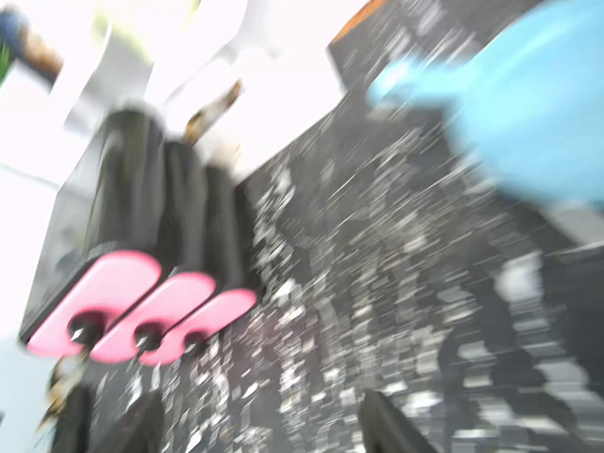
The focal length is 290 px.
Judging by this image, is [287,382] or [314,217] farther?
[314,217]

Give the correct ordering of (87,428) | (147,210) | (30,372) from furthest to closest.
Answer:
(30,372) → (87,428) → (147,210)

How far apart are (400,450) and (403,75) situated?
0.925 feet

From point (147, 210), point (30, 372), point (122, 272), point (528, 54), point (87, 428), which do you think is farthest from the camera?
point (30, 372)

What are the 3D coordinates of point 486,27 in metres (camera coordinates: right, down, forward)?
(0.163, -0.166, 0.295)

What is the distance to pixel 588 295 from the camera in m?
0.19

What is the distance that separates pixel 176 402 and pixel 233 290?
7.49 inches

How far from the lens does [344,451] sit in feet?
0.74

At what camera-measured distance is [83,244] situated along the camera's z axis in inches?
8.19

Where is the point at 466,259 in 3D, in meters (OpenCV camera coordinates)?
(0.119, 0.023, 0.232)

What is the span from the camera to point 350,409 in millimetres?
235

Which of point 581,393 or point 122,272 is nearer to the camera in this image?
point 581,393

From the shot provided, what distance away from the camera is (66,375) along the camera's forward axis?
0.56 metres

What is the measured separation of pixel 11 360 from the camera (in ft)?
1.62

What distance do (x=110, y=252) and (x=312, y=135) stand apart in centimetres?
26.7

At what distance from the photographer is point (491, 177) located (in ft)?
0.75

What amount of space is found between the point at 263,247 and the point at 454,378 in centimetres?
22.5

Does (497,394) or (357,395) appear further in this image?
(357,395)

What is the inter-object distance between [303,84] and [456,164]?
8.94 inches

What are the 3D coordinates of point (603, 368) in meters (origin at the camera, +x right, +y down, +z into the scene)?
(0.160, 0.071, 0.177)

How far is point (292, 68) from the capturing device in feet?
1.42

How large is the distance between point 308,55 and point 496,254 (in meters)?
0.34

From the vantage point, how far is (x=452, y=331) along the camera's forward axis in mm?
218
